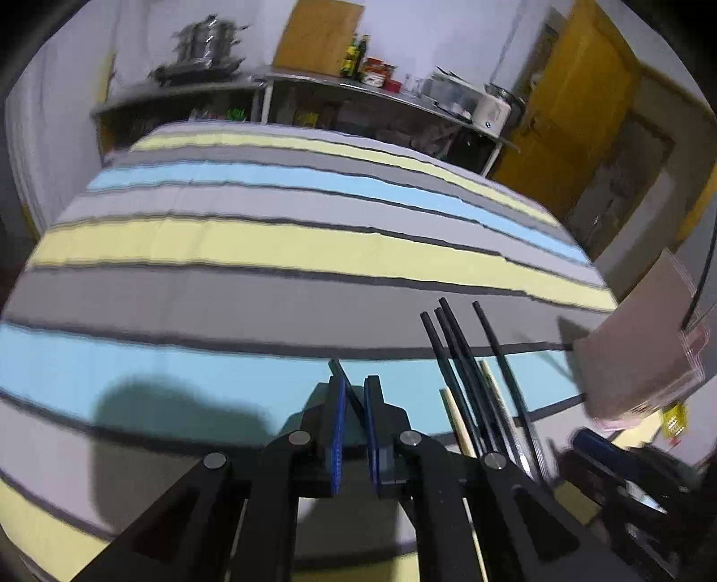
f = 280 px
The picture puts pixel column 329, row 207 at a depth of 8 inches.
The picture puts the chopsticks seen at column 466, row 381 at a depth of 6 inches.
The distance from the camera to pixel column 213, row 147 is 10 inches.
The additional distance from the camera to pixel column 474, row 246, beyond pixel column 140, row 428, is 6 inches.
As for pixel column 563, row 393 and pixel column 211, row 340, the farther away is pixel column 563, row 393.
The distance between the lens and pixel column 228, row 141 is 10 inches.
